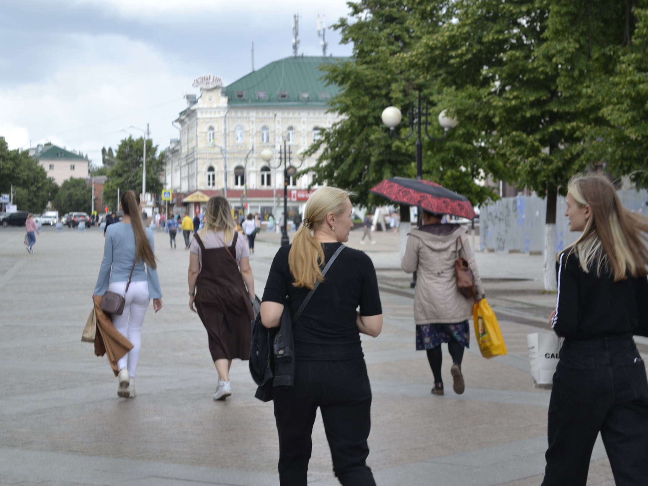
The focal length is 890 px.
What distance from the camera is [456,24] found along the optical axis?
17834 millimetres

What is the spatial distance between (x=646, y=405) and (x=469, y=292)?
4.02 metres

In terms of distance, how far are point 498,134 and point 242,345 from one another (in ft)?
38.9

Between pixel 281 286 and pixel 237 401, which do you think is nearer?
pixel 281 286

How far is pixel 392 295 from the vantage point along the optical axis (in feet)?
60.1

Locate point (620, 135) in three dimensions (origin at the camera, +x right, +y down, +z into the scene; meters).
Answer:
(4.73, -1.72, 14.11)

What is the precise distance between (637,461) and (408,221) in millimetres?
22052

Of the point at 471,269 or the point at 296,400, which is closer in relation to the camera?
the point at 296,400

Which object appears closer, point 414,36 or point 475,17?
point 475,17

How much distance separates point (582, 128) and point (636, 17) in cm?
240

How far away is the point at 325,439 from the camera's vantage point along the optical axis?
629 centimetres

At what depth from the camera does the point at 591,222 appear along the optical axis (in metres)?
3.73

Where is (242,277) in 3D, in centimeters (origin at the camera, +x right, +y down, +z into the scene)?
(-71, 30, 773)

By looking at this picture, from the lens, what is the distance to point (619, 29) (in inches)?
652

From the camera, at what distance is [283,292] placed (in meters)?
3.87

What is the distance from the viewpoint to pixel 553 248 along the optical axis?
61.4 feet

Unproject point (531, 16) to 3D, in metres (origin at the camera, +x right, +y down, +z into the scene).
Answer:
(4.18, -4.55, 17.80)

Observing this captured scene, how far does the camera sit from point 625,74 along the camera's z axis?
1346 cm

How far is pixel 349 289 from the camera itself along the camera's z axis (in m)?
3.88

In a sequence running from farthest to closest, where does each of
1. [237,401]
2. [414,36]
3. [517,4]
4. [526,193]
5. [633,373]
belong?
[526,193] > [414,36] > [517,4] > [237,401] > [633,373]

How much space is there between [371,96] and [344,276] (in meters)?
22.7

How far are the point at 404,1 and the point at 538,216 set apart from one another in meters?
15.3

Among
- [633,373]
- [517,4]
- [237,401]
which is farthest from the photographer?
[517,4]
